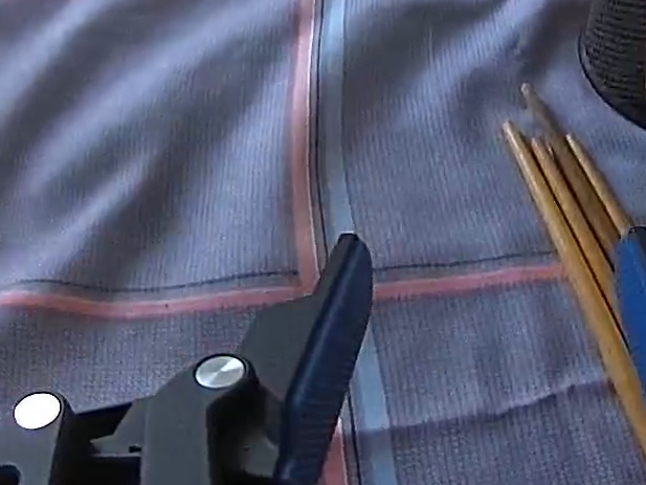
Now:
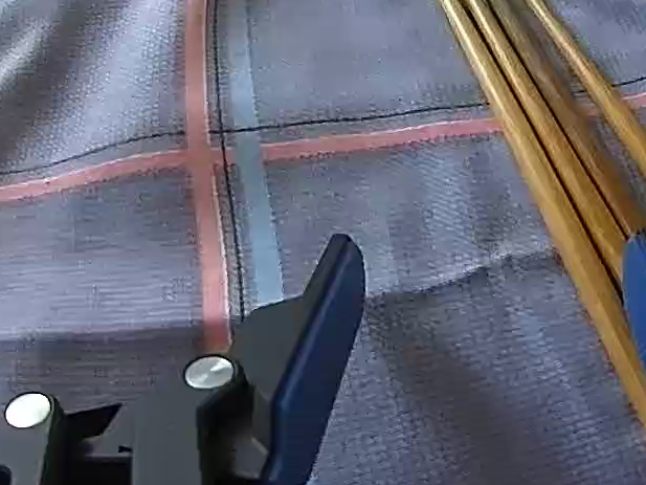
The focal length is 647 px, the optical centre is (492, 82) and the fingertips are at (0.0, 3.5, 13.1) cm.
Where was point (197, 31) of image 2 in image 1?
[301, 175]
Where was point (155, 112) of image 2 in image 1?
[268, 250]
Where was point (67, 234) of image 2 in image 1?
[188, 352]
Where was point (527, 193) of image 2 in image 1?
[587, 330]
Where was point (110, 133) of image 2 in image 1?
[225, 266]
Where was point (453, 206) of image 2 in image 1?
[527, 341]
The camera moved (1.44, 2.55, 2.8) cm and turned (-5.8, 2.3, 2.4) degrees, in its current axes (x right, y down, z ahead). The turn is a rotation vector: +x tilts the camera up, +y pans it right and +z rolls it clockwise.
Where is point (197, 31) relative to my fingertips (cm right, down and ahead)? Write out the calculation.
In image 1: (301, 175)
Lens distortion: too large to triangulate
Estimated depth ≈ 16.3 cm
Right of the camera ≈ -8.1 cm
Down from the camera ≈ -1.4 cm
Offset = (right, down, depth) - fingertips = (-8.1, -1.4, 16.3) - (0.0, 3.5, 13.1) = (-8.1, -4.9, 3.2) cm
If I closed now, would that point be between the fingertips? no
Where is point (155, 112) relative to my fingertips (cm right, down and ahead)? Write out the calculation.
In image 1: (268, 250)
Lens distortion: too large to triangulate
Estimated depth ≈ 14.6 cm
Right of the camera ≈ -8.4 cm
Down from the camera ≈ 0.8 cm
Offset = (right, down, depth) - fingertips = (-8.4, 0.8, 14.6) - (0.0, 3.5, 13.1) = (-8.4, -2.7, 1.5) cm
If I closed now, would that point be between the fingertips? no
